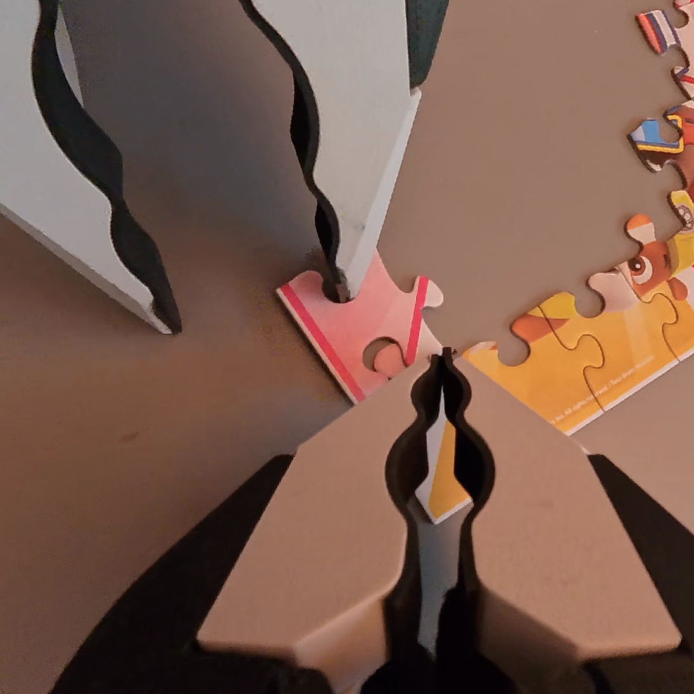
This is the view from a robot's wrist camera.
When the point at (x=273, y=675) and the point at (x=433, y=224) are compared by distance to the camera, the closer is the point at (x=273, y=675).
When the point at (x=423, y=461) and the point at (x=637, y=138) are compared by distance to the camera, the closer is the point at (x=423, y=461).
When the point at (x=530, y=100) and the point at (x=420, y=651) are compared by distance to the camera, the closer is the point at (x=420, y=651).
